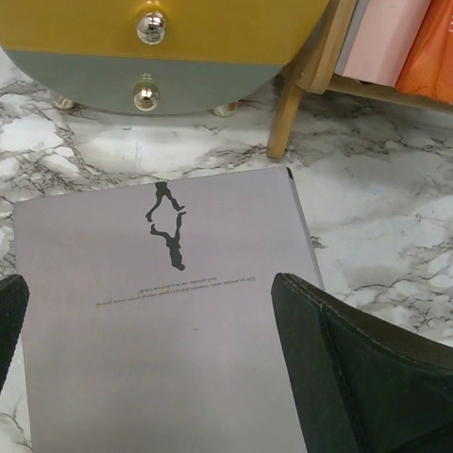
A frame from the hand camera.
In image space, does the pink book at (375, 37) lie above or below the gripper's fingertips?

Above.

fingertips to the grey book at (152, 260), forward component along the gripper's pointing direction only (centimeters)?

6.0 centimeters.

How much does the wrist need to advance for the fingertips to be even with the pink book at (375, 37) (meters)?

0.173 meters.

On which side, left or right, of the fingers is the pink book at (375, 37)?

Right.

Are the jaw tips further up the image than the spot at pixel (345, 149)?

No.

